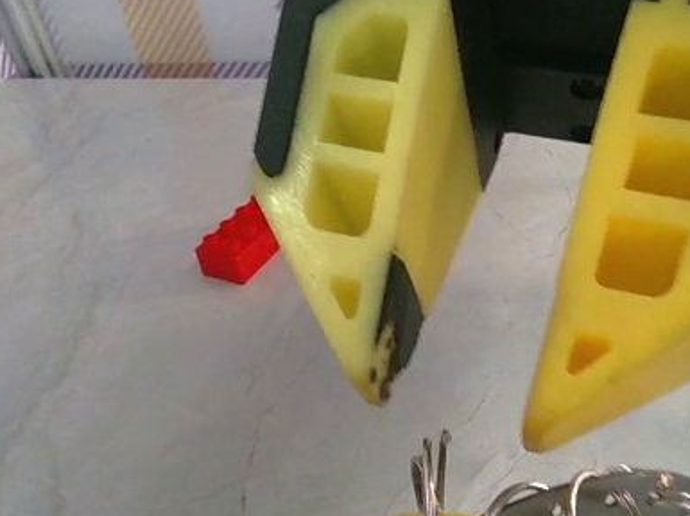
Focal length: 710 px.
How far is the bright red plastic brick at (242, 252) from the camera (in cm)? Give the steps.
Real size ≈ 3.5 cm
Opposite edges: (219, 226), (257, 269)
Size in the image = √((257 − 219)² + (269 − 226)²) = 57 px
Depth = focal length × real size / size in the image = 710 × 3.5 / 57 = 43.6 cm
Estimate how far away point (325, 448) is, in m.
0.315
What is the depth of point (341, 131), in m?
0.112
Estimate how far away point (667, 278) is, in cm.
9.9
